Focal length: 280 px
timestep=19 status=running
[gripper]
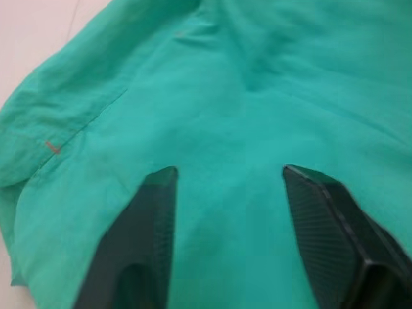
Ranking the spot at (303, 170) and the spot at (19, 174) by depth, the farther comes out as the spot at (19, 174).
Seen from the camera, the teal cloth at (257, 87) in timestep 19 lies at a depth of 152 millimetres.
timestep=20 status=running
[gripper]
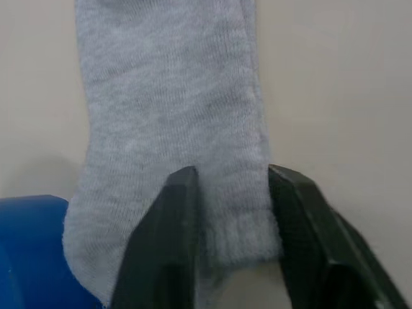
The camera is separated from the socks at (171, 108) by 108 millimetres.
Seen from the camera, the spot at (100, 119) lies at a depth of 119 millimetres.
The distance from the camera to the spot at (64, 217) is 101 millimetres.
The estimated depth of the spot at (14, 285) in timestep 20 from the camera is 84 millimetres.
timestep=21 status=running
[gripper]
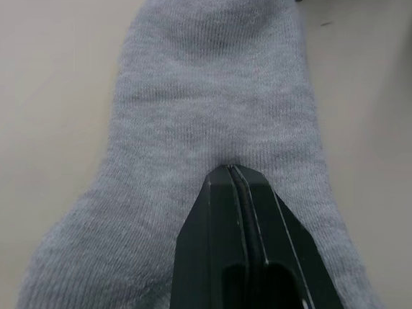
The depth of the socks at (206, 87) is 108 millimetres.
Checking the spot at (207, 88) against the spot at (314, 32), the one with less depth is the spot at (207, 88).
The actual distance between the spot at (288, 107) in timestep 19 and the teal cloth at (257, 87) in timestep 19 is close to 21 millimetres.
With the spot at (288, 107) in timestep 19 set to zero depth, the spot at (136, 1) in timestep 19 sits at 29 millimetres.
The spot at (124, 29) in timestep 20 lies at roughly 120 millimetres from the camera.
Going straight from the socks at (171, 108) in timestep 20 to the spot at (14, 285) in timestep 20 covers 77 millimetres.
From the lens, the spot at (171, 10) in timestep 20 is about 112 millimetres away.
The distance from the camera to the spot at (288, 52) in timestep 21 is 113 millimetres.
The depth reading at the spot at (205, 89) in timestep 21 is 107 millimetres.
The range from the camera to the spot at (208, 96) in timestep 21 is 106 millimetres.
